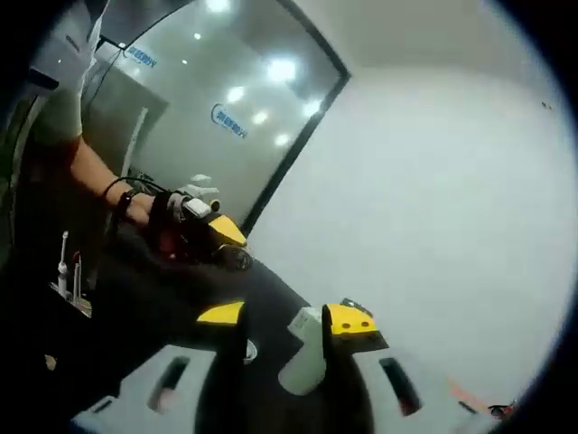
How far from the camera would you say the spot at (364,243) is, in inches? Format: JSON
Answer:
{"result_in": 26.8}
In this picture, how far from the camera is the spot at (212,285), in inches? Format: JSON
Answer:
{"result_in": 16.2}
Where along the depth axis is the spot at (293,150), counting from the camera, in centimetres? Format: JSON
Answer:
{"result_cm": 118.1}
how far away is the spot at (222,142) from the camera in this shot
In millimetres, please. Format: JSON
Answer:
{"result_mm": 906}
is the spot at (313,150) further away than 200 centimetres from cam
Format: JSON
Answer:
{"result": false}
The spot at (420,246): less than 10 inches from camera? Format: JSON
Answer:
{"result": false}
